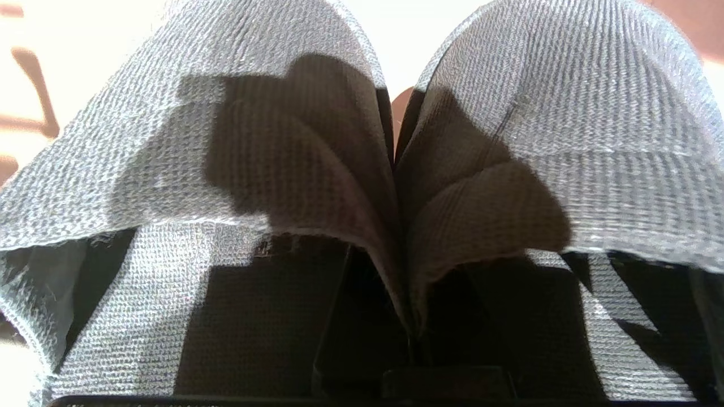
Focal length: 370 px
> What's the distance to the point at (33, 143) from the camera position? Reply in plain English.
Close to 42 cm.
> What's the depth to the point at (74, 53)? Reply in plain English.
About 38 cm from the camera.
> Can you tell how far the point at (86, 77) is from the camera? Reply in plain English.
Maybe 39 cm.
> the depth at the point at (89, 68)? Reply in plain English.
Maybe 39 cm.
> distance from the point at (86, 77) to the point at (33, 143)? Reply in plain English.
Just about 11 cm.
